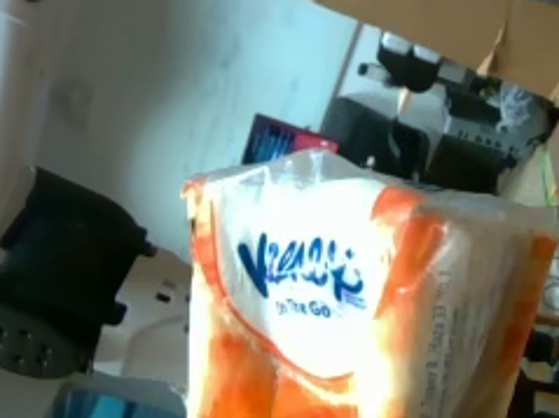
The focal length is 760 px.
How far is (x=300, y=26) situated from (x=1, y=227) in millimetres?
3589

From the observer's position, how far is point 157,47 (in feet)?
13.300

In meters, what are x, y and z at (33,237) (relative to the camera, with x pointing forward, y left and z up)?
(0.435, 0.129, -0.015)

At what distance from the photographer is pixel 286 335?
9.9 centimetres

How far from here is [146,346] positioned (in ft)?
1.442

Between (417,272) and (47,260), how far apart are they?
37.8cm

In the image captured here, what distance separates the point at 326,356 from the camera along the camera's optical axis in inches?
3.71

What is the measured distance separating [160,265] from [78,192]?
63mm

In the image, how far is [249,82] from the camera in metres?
4.020

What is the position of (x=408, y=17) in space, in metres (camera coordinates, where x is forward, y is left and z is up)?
(0.871, -0.151, 0.224)

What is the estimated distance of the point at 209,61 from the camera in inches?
158.61

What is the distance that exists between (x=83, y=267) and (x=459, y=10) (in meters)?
0.596

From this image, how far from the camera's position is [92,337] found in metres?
0.431

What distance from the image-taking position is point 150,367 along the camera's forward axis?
0.444 m

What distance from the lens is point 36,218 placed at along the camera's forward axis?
0.440 meters

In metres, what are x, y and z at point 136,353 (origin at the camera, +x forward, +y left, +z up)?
(0.441, 0.076, -0.080)
